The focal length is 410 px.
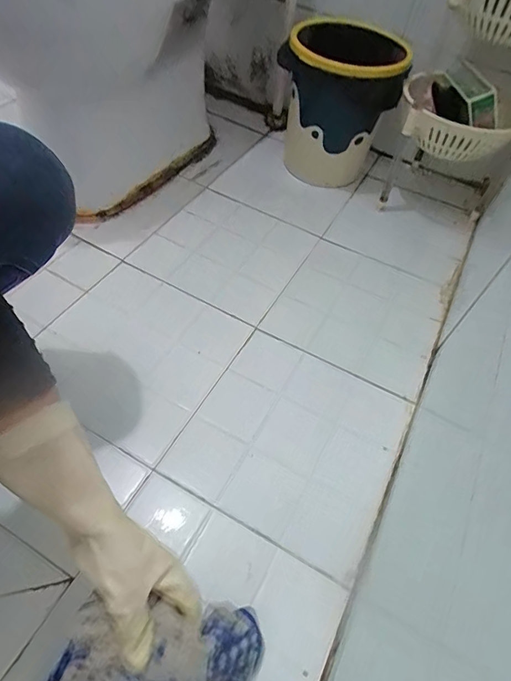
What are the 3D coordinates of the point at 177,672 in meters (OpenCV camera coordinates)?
(-0.066, 0.282, 0.351)

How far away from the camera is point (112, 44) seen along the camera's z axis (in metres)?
0.83

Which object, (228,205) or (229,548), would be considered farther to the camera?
(228,205)

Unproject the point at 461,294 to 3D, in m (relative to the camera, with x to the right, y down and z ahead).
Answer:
(0.404, -0.089, 0.811)

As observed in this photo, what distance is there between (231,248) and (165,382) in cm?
35.7

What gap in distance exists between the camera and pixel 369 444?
0.63m

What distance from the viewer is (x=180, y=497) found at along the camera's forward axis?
0.56m

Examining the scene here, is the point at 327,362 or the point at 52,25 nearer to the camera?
the point at 327,362

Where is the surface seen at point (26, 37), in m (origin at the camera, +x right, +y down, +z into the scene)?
(-0.465, -0.615, 0.840)

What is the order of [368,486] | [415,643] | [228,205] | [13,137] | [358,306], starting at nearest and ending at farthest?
[13,137]
[415,643]
[368,486]
[358,306]
[228,205]

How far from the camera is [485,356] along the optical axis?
2.256ft

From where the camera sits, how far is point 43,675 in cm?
47.2

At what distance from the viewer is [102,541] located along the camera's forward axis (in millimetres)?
350

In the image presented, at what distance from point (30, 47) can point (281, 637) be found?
44.47 inches

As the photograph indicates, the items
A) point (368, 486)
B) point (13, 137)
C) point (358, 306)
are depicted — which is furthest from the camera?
point (358, 306)

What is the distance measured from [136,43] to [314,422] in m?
0.82

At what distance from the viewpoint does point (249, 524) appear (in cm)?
54.8

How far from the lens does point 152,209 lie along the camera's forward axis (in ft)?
3.00

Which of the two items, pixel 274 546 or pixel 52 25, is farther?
pixel 52 25

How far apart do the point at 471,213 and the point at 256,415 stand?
29.71 inches

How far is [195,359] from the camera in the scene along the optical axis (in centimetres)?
69.3

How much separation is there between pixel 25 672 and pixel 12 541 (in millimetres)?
139

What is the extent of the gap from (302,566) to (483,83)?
878 millimetres
